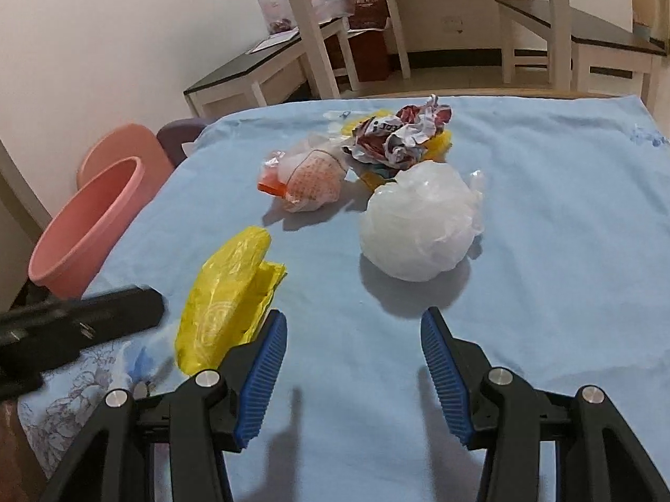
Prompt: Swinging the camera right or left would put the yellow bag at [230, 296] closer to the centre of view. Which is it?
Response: left

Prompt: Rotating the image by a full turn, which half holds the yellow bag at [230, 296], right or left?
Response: left

